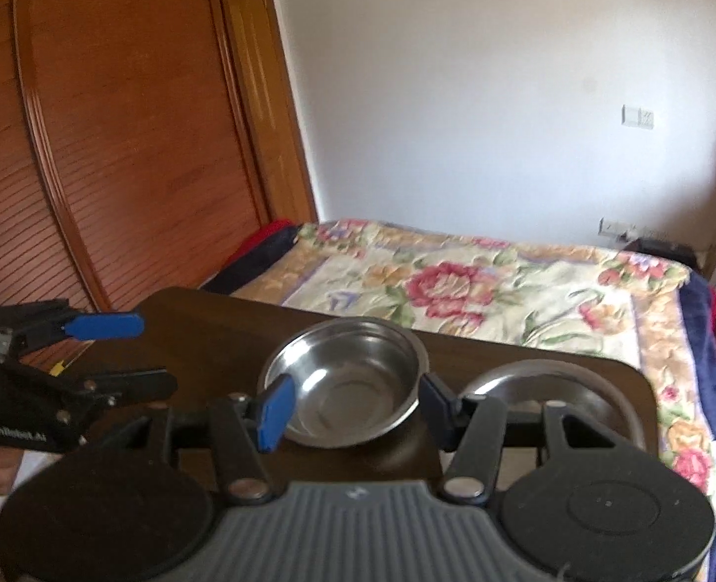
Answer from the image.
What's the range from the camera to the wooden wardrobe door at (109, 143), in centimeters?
76 cm
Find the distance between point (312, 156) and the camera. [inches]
91 in
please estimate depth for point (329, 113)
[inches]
81 in
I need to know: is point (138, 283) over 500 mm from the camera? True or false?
true
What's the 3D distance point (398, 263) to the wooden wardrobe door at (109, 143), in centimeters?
97 cm
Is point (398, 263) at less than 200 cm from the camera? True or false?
true
